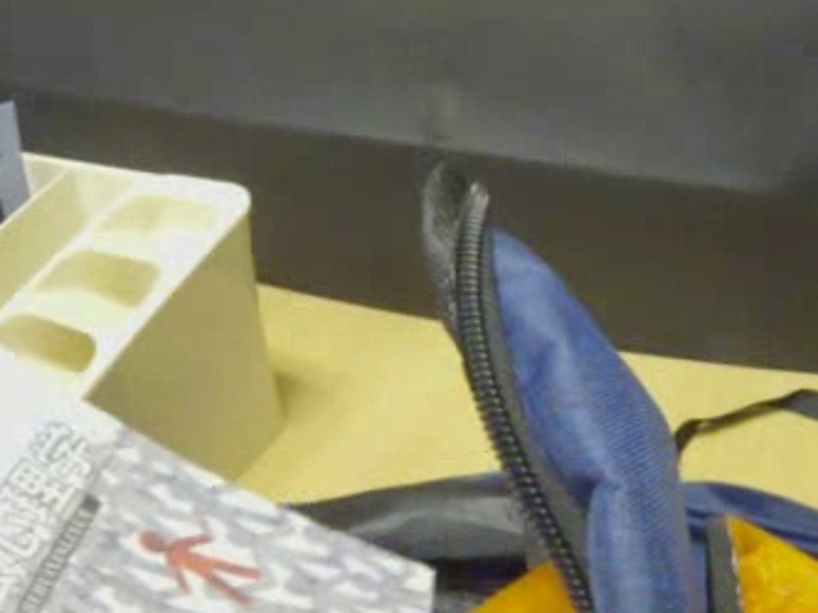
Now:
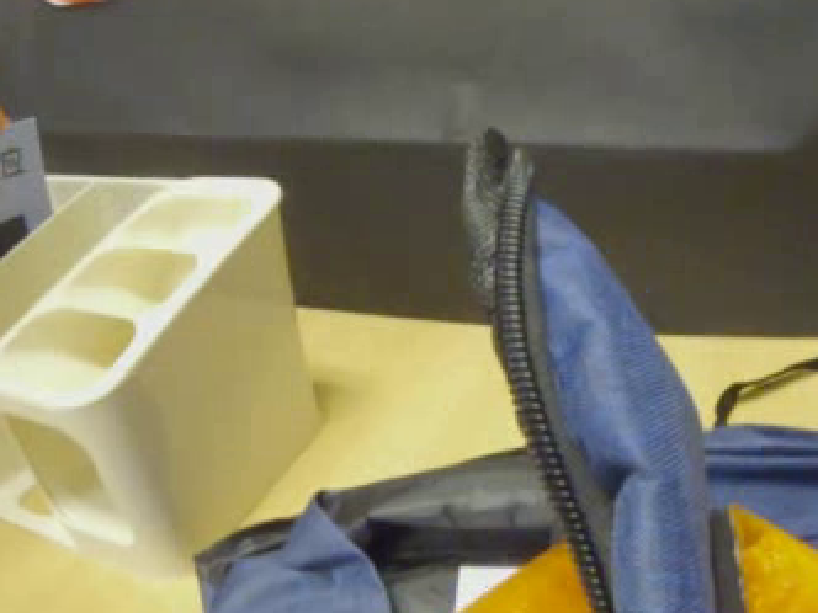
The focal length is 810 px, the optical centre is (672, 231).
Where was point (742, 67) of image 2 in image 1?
[733, 101]
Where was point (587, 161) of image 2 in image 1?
[565, 181]
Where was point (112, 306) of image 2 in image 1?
[81, 310]
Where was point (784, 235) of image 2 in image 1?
[759, 271]
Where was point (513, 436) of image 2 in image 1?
[484, 458]
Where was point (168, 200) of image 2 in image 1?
[142, 196]
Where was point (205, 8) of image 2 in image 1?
out of view
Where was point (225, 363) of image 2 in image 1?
[185, 381]
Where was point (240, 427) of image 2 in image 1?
[201, 435]
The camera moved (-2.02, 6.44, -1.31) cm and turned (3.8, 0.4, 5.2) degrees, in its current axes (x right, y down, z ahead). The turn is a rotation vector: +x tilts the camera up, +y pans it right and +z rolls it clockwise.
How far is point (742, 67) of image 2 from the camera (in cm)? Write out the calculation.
Match in image 1: (733, 101)
Lens distortion: too large to triangulate
Estimated depth ≈ 56.6 cm
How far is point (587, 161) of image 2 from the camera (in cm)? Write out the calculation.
Match in image 1: (565, 181)
Lens distortion: too large to triangulate
Estimated depth ≈ 60.7 cm
